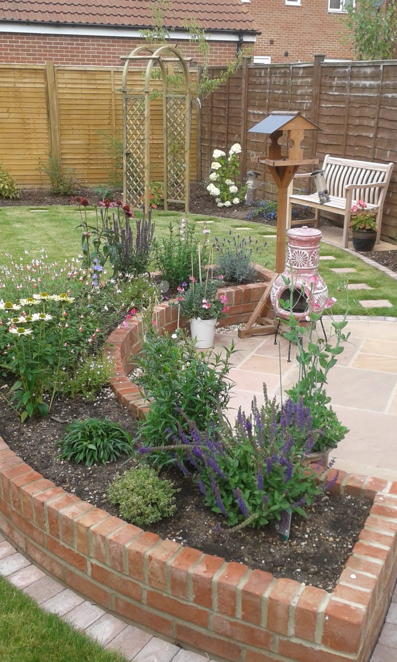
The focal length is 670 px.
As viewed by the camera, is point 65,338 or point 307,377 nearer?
point 307,377

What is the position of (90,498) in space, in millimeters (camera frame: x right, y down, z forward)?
(-440, 681, 2738)

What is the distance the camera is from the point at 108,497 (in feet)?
8.92

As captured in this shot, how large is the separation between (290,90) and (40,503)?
9.18 metres

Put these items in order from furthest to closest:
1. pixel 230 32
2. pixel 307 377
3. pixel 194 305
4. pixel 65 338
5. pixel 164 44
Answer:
pixel 230 32 > pixel 164 44 > pixel 194 305 > pixel 65 338 > pixel 307 377

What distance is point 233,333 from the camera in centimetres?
563

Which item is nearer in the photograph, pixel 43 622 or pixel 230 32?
pixel 43 622

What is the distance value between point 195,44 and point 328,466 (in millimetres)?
13816

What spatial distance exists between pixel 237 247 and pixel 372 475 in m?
3.12

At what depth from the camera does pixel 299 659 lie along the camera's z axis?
82.9 inches

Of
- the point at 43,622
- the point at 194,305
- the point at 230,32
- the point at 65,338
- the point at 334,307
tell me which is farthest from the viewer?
the point at 230,32

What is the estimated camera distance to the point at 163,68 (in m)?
10.8

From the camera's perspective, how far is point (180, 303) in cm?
508

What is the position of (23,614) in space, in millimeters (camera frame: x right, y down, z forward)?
(-629, 1019, 2423)

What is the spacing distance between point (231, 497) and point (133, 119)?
10660 millimetres

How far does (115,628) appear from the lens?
2.40m

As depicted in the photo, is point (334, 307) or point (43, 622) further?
point (334, 307)

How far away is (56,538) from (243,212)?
899 cm

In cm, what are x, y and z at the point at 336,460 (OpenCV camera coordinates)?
(72, 68, 353)

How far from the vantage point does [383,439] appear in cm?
385

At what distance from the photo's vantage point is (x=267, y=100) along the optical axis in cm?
1112

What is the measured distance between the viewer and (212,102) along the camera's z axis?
511 inches

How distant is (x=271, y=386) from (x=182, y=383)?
176cm
